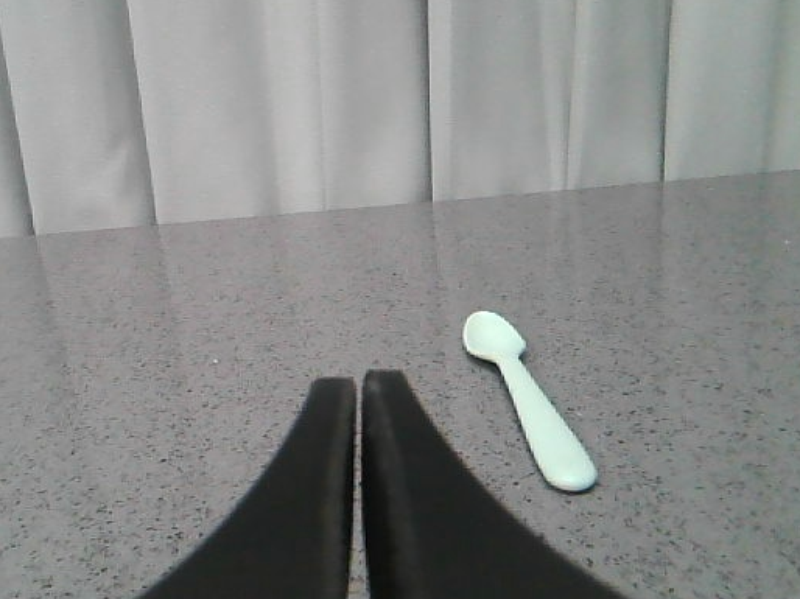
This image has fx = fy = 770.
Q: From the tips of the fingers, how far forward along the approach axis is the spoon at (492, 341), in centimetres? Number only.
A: 27.1
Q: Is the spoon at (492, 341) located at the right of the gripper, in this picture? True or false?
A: True.
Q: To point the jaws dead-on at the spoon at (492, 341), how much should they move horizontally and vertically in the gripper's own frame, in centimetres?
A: right: 8.1 and down: 14.3
